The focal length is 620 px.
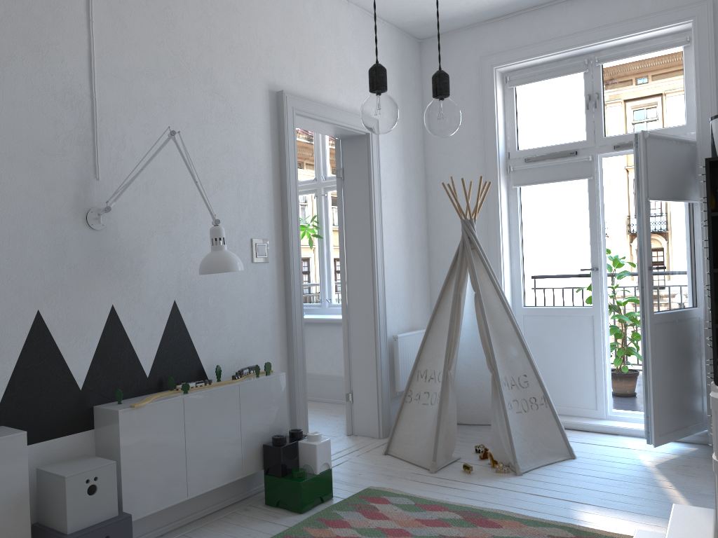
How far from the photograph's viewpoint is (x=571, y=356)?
4.36m

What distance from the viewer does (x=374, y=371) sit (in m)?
4.20

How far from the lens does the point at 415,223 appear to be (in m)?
4.71

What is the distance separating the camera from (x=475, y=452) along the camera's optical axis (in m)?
3.79

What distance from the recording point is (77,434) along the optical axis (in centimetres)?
250

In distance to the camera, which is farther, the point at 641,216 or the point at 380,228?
the point at 380,228

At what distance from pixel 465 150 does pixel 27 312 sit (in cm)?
326

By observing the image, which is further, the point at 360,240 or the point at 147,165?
the point at 360,240

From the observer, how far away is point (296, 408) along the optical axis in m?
3.49

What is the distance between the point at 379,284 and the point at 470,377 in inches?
36.0

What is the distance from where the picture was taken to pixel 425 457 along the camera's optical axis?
359 centimetres

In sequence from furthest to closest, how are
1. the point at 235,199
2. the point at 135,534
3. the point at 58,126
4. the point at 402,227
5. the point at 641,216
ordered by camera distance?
the point at 402,227 > the point at 641,216 > the point at 235,199 > the point at 135,534 > the point at 58,126

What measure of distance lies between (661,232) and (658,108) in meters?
0.92

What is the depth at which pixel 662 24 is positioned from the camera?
3.82m

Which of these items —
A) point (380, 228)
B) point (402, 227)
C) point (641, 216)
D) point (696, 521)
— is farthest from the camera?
point (402, 227)

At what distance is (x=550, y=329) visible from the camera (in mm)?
4441

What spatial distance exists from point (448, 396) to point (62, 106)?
8.10ft

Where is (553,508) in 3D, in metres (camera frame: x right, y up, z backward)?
(0.90, -1.08, -2.87)

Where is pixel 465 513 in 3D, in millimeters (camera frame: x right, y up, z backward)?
(488, -1095, -2837)

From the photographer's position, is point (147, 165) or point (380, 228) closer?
point (147, 165)

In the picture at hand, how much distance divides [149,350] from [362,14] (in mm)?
2729

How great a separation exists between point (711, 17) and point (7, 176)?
12.5ft

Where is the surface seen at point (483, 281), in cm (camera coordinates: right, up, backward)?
(77, -4, -387)
